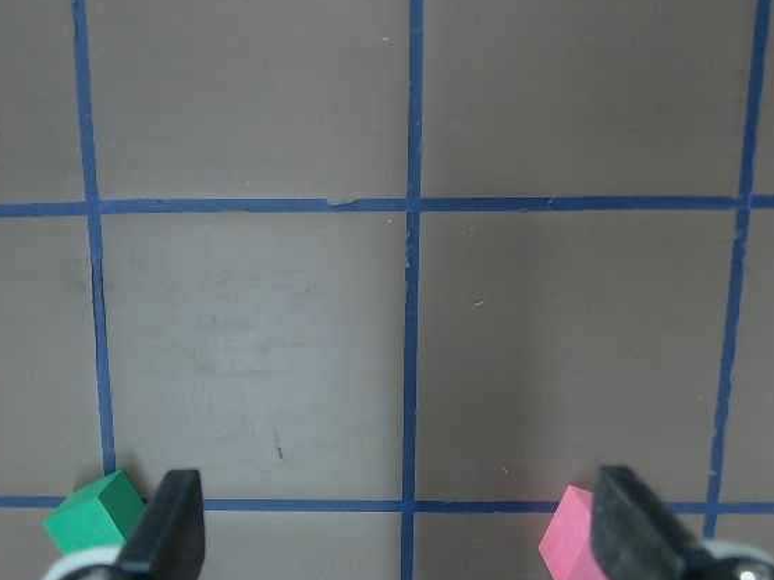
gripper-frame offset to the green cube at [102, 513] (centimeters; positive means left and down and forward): (+19.9, +16.3, +28.4)
